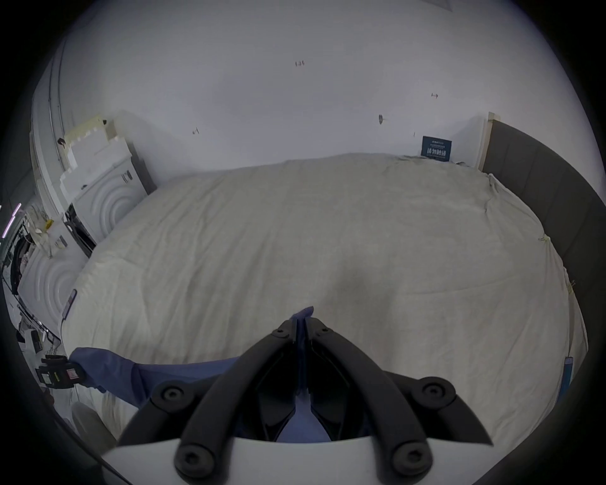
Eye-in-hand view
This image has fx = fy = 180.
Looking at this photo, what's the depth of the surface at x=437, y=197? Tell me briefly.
The camera is 16.7 in from the surface at x=437, y=197.
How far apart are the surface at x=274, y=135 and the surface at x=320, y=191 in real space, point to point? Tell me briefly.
About 19.4 in, straight-line.
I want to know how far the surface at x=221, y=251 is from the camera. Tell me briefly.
Around 15.3 in.
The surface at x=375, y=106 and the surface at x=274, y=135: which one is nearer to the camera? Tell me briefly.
Looks like the surface at x=375, y=106.
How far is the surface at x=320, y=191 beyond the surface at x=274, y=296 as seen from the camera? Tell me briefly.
It's 9.1 in deeper.
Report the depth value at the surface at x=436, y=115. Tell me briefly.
The camera is 21.5 in from the surface at x=436, y=115.
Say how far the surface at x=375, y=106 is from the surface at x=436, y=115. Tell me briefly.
Looks like 12.2 in.
